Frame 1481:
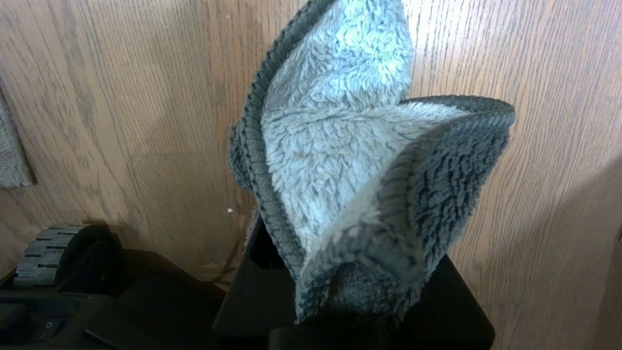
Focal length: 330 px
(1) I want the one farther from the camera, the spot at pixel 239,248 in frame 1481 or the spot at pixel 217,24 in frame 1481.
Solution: the spot at pixel 239,248 in frame 1481
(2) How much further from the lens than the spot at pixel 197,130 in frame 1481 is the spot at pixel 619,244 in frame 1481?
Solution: 7.8 cm
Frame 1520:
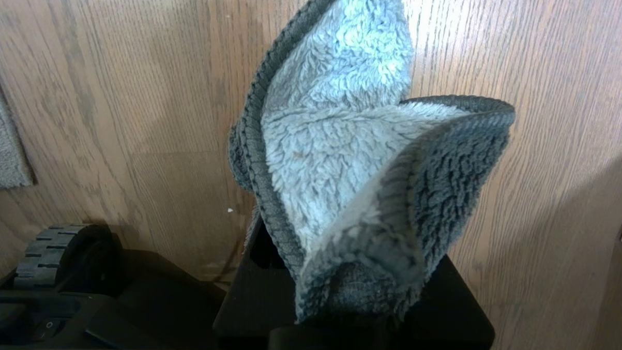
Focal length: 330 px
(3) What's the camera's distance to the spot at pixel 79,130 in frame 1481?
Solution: 44.9 cm
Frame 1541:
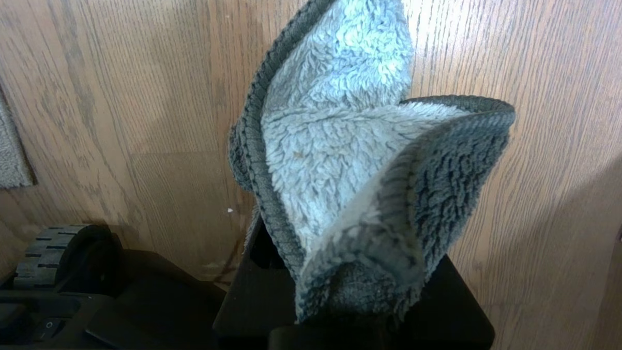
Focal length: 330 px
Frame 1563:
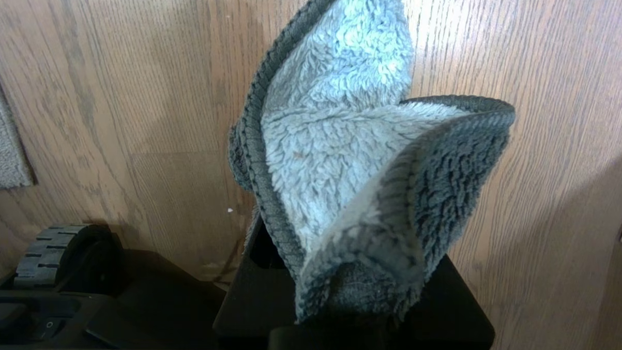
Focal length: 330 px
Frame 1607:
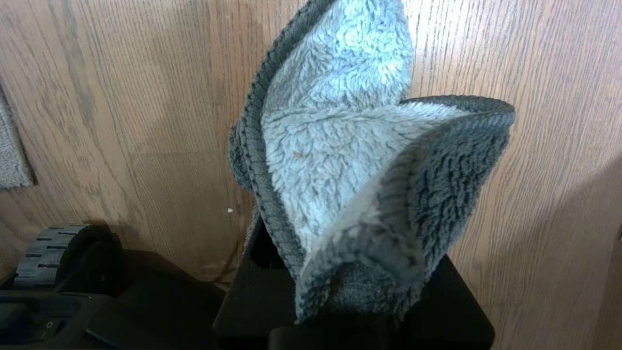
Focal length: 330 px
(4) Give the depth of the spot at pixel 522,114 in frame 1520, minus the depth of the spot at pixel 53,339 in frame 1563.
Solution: 14.4 cm
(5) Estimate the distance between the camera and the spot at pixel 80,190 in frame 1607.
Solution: 48.6 cm
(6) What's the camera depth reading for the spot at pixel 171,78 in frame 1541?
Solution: 42.5 cm
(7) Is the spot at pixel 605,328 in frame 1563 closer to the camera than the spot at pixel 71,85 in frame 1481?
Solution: no
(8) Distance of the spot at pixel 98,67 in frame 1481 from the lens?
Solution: 41.7 cm
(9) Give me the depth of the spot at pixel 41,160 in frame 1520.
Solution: 46.6 cm
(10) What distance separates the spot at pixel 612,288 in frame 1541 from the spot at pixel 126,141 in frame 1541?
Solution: 80.7 cm
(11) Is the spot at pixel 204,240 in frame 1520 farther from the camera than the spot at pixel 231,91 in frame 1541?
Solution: yes
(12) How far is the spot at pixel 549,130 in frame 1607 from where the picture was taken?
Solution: 45.7 cm
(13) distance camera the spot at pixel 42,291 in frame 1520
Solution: 38.2 cm
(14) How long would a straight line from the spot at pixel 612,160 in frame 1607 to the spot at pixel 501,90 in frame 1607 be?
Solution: 20.5 cm
